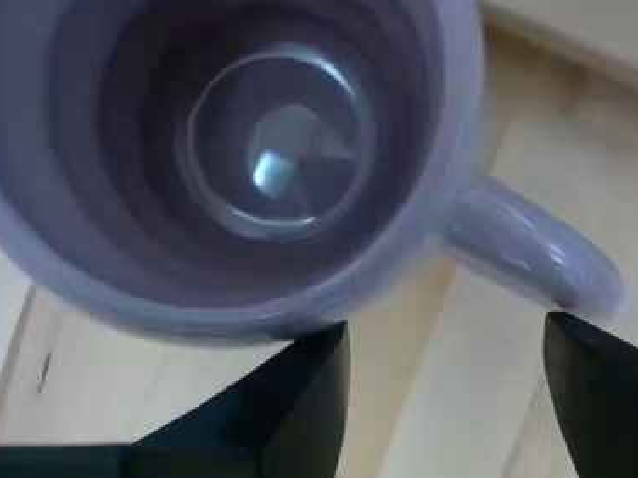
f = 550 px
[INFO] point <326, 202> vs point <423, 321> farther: point <423, 321>
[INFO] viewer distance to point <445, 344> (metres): 0.171
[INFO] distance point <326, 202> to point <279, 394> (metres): 0.073
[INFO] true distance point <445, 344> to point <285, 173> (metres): 0.076
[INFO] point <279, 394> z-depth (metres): 0.073
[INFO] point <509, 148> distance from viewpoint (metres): 0.164
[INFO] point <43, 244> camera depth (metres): 0.093
